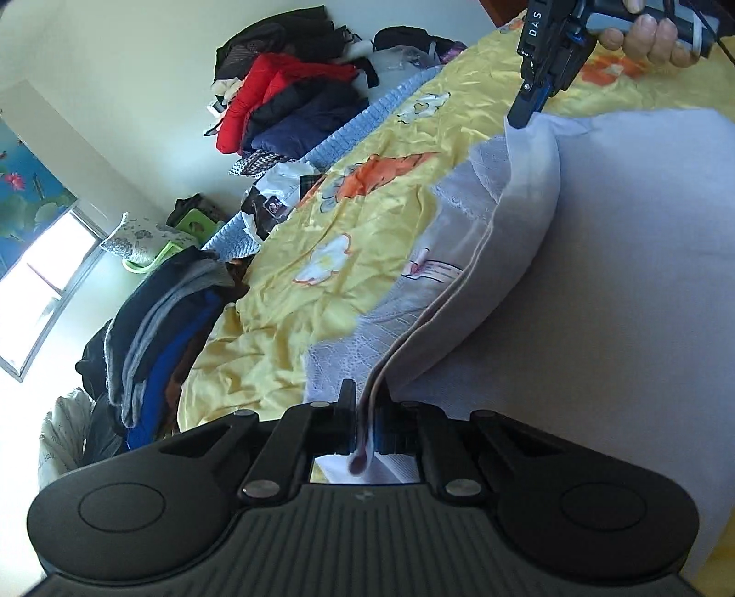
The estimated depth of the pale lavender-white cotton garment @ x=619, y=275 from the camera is 137 millimeters.
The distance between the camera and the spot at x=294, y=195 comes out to 584 millimeters.
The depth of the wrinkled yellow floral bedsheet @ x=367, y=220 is 337 millimeters.
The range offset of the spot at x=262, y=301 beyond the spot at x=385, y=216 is 59 millimeters.
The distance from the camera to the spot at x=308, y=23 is 1240 millimeters.
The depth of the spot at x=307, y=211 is 482 millimeters.
